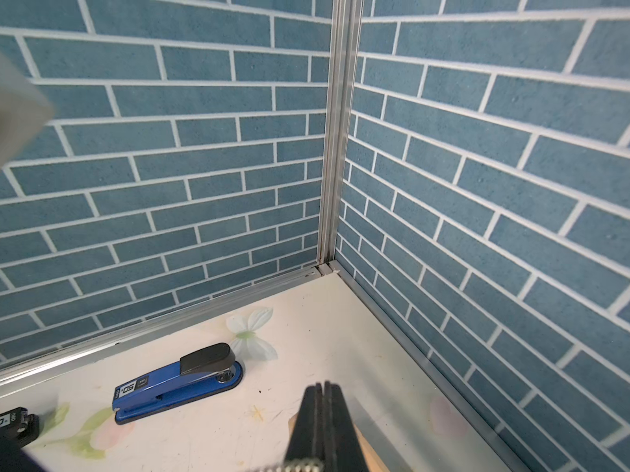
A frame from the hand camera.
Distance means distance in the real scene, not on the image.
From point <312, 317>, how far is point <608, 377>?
14.8 inches

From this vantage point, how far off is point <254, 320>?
18.7 inches

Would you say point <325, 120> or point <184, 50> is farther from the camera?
Point <325, 120>

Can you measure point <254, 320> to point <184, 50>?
15.4 inches

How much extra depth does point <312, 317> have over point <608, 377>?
9.5 inches

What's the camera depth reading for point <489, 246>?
12.7 inches

